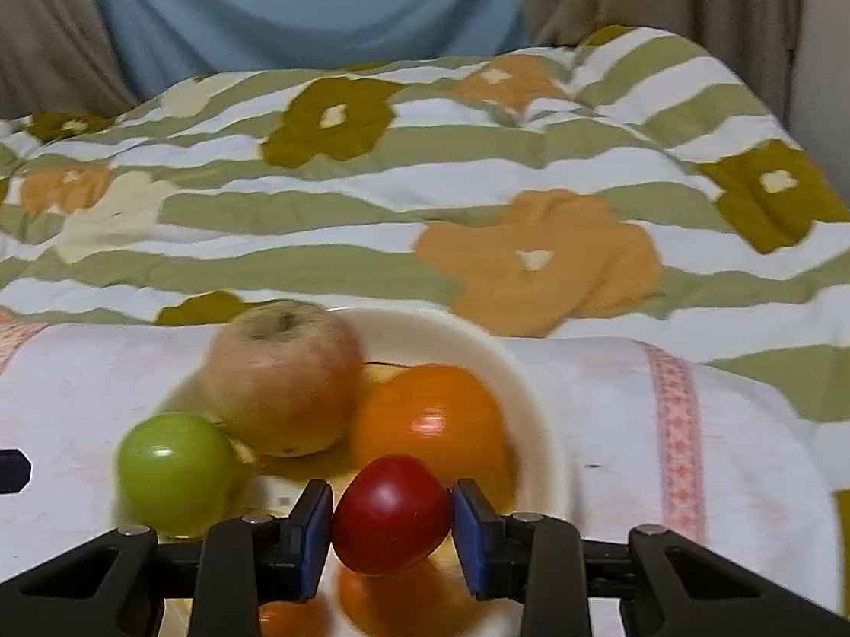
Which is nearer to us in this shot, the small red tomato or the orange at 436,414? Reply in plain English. Should be the small red tomato.
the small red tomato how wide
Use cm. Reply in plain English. It's about 3.2 cm across.
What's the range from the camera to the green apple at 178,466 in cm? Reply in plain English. The camera is 21.6 cm from the green apple at 178,466.
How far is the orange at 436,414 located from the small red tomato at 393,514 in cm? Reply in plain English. Around 7.7 cm.
